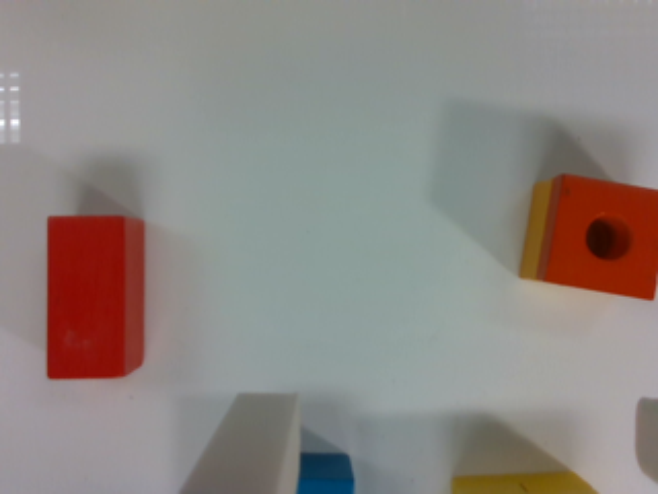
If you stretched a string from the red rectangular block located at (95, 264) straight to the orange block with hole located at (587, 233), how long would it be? 0.19 metres
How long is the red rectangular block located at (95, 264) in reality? 0.06 metres
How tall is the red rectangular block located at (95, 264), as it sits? 0.03 metres
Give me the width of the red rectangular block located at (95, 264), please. 0.03 metres
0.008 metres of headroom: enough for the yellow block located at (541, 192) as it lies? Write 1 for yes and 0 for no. 0
